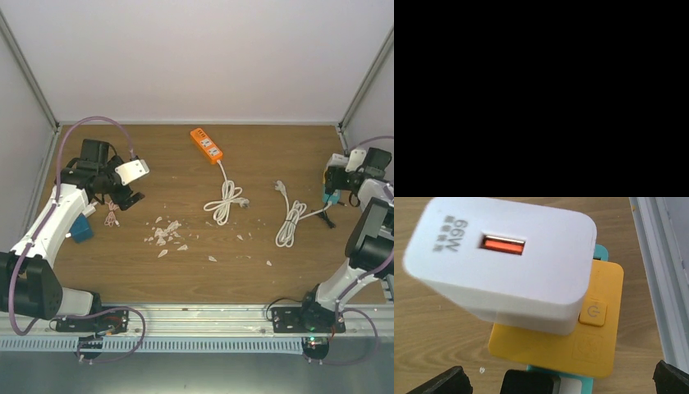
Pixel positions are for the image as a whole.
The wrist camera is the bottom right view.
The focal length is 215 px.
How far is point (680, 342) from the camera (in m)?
0.190
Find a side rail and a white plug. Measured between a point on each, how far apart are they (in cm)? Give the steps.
Side rail: pixel (648, 253), depth ≈ 21.6 cm
White plug: pixel (503, 262), depth ≈ 5.6 cm
Offset across the image ≈ 11.1 cm
Depth offset = 21.6 − 5.6 = 16.0 cm
Distance = √(offset across the image² + depth offset²) = √(11.1² + 16.0²) = 19.5 cm
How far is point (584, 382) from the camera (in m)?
0.149
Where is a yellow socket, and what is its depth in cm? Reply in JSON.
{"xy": [560, 347], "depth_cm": 9.7}
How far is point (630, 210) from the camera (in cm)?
23.0
